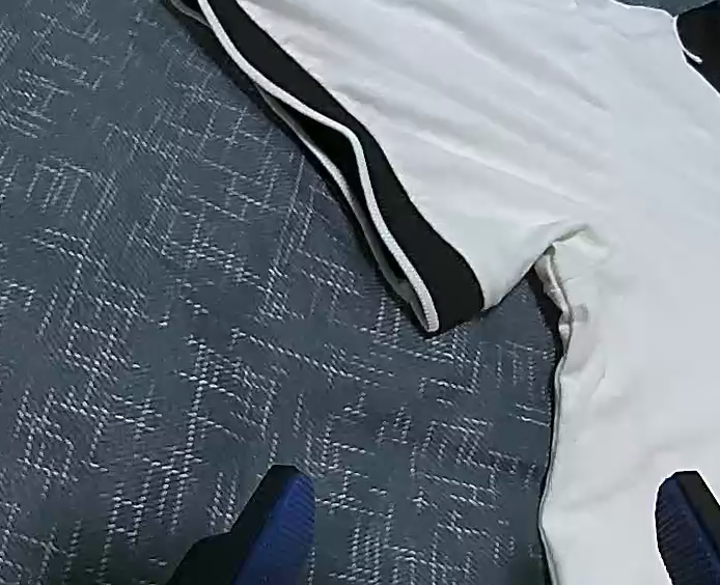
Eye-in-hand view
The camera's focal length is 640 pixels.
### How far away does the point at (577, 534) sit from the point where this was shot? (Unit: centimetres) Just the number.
16.7

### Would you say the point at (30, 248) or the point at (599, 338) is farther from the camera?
point at (599, 338)

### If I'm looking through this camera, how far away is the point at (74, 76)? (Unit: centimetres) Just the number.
17.6

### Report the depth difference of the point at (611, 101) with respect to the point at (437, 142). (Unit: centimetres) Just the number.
6.0

